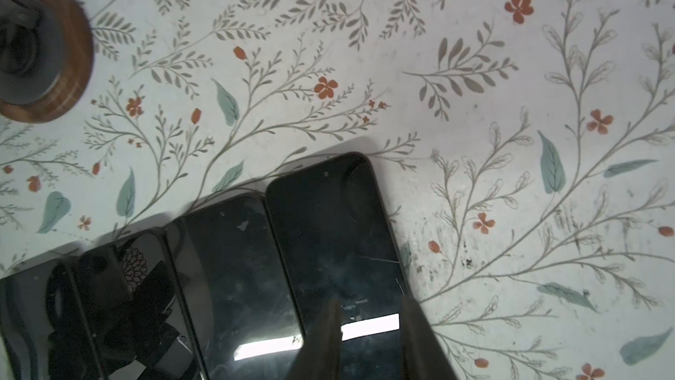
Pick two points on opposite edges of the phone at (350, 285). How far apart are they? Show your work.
True size ≈ 6.9 cm
Opposite edges: (295, 302), (401, 270)
Size in the image = √((401 - 295)² + (302 - 270)²) = 111 px
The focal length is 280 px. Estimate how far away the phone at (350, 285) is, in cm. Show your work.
Depth = focal length · true size / size in the image = 280 · 6.9 / 111 = 17.4 cm
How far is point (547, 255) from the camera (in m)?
0.167
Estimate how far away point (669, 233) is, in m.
0.160
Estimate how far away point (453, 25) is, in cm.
17.3
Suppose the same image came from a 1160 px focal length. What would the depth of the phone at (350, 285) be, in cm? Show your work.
Depth = focal length · true size / size in the image = 1160 · 6.9 / 111 = 72.1 cm
